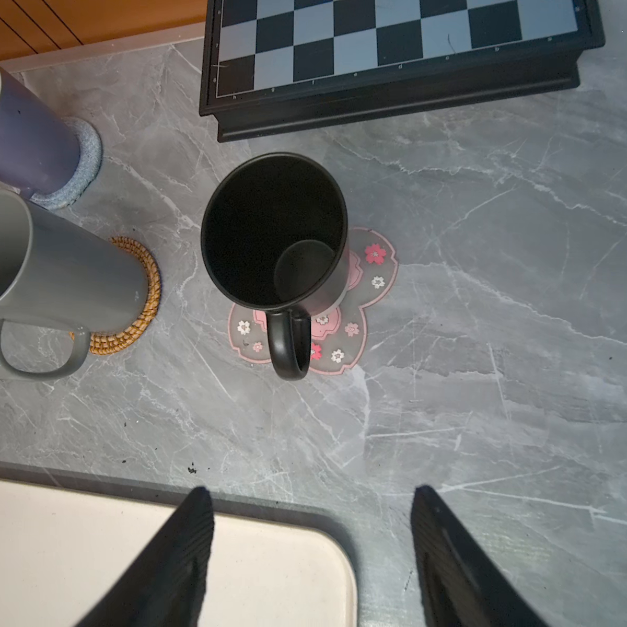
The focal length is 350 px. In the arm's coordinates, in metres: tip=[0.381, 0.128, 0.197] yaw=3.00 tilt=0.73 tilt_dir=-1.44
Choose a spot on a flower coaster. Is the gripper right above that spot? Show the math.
Flower coaster: pixel (341, 327)
Spot straight below the gripper: (364, 431)
Gap right in the picture: about -0.015 m
Gap up in the picture: about 0.075 m
Picture right, in the arm's axes = (cos(yaw), sin(yaw)) = (cos(3.00), sin(3.00)) = (-0.990, 0.141)
Picture up, in the arm's axes = (-sin(yaw), cos(yaw)) = (-0.141, -0.990)
Move = gap right * picture right + gap up * picture up = -0.015 * (-0.990, 0.141) + 0.075 * (-0.141, -0.990) = (0.004, -0.076) m
Target = tip + move = (0.381, 0.128) + (0.004, -0.076) = (0.385, 0.052) m
Distance to move = sqrt(0.004^2 + (-0.076)^2) = 0.076 m
Lined up (within 0.02 m)? 0.076 >= 0.02, so no
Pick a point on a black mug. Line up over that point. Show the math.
Black mug: pixel (276, 214)
Spot straight below the gripper: (364, 431)
Gap right in the picture: about -0.053 m
Gap up in the picture: about 0.147 m
Picture right, in the arm's axes = (cos(yaw), sin(yaw)) = (cos(3.00), sin(3.00)) = (-0.990, 0.141)
Picture up, in the arm's axes = (-sin(yaw), cos(yaw)) = (-0.141, -0.990)
Move = gap right * picture right + gap up * picture up = -0.053 * (-0.990, 0.141) + 0.147 * (-0.141, -0.990) = (0.032, -0.153) m
Target = tip + move = (0.381, 0.128) + (0.032, -0.153) = (0.413, -0.025) m
Distance to move = sqrt(0.032^2 + (-0.153)^2) = 0.156 m
Already lined up (within 0.02 m)? 0.156 >= 0.02, so no
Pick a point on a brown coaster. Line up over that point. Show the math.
Brown coaster: pixel (105, 345)
Spot straight below the gripper: (364, 431)
Gap right in the picture: about -0.236 m
Gap up in the picture: about 0.069 m
Picture right, in the arm's axes = (cos(yaw), sin(yaw)) = (cos(3.00), sin(3.00)) = (-0.990, 0.141)
Picture up, in the arm's axes = (-sin(yaw), cos(yaw)) = (-0.141, -0.990)
Move = gap right * picture right + gap up * picture up = -0.236 * (-0.990, 0.141) + 0.069 * (-0.141, -0.990) = (0.224, -0.102) m
Target = tip + move = (0.381, 0.128) + (0.224, -0.102) = (0.605, 0.026) m
Distance to move = sqrt(0.224^2 + (-0.102)^2) = 0.246 m
Already lined up (within 0.02 m)? 0.246 >= 0.02, so no
